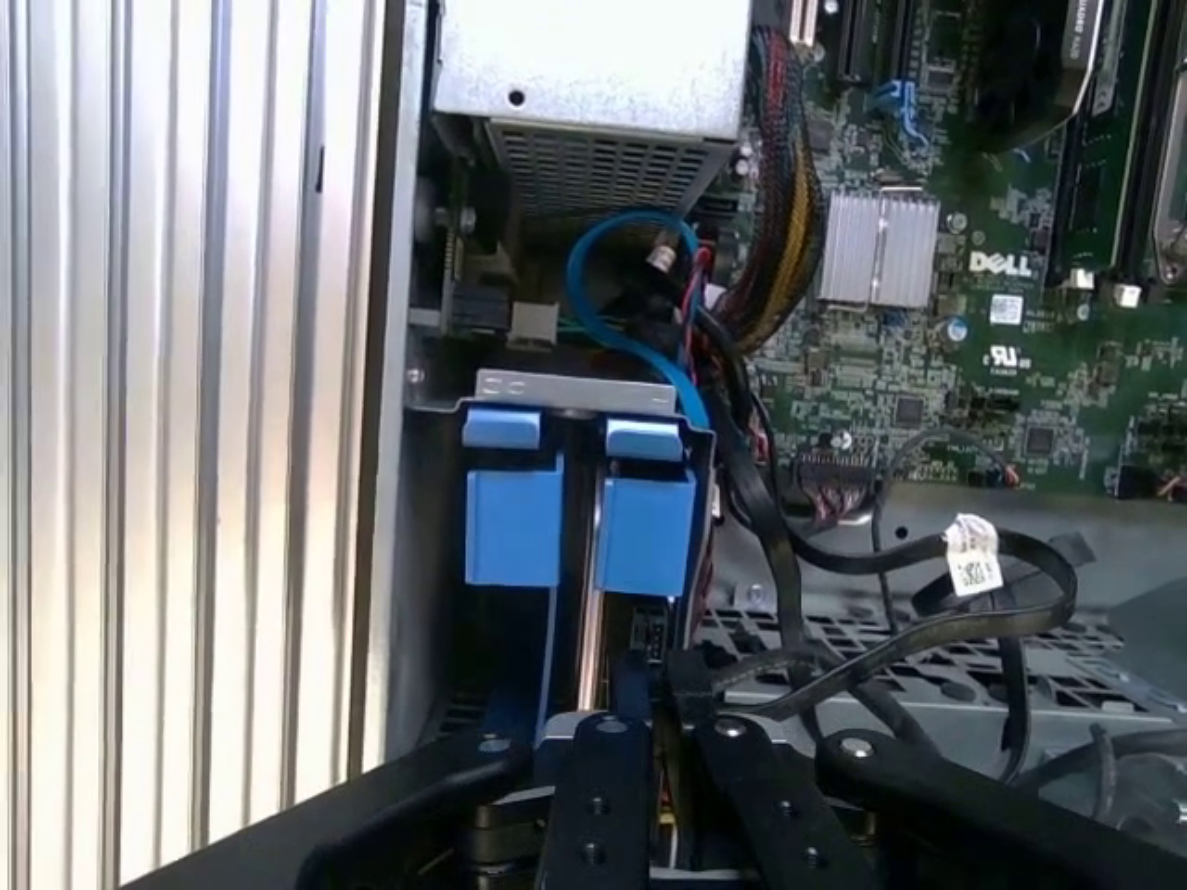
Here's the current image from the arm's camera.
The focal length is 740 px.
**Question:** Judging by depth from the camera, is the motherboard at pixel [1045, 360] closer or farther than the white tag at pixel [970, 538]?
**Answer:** Farther

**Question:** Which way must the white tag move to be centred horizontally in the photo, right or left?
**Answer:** Left

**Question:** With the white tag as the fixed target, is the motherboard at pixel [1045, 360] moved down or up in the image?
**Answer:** Down

